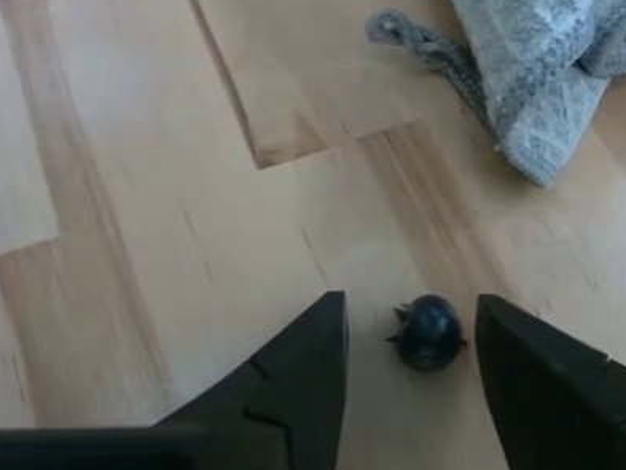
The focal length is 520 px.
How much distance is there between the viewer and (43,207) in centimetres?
11.9

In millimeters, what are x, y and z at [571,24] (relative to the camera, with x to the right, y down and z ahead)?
(48, -39, 91)

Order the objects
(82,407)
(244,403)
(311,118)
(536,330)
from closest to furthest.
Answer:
(244,403)
(536,330)
(82,407)
(311,118)

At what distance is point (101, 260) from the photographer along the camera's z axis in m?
0.115

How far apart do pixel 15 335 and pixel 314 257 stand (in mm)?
61

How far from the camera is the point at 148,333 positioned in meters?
0.110

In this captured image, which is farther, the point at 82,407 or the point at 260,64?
the point at 260,64

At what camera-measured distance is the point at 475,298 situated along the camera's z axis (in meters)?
0.115

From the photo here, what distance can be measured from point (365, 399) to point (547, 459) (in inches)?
1.62

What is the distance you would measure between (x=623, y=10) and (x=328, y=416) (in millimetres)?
114

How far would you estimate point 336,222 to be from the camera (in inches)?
4.73

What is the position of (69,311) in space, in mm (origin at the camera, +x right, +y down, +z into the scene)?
(-49, 15, 111)

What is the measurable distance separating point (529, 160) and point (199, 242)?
7.4 cm

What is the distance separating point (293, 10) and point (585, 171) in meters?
0.088

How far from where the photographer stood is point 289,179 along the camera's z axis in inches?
4.86

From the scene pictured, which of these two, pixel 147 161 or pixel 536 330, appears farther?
pixel 147 161

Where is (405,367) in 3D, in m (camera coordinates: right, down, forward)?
(0.020, 0.028, 0.109)

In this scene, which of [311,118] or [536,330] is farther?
[311,118]

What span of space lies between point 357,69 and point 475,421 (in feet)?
0.295

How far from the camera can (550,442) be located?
0.072m

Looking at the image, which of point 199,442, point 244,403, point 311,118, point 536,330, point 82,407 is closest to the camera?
point 199,442

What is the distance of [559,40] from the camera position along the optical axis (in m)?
0.090

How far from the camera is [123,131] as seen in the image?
0.413ft
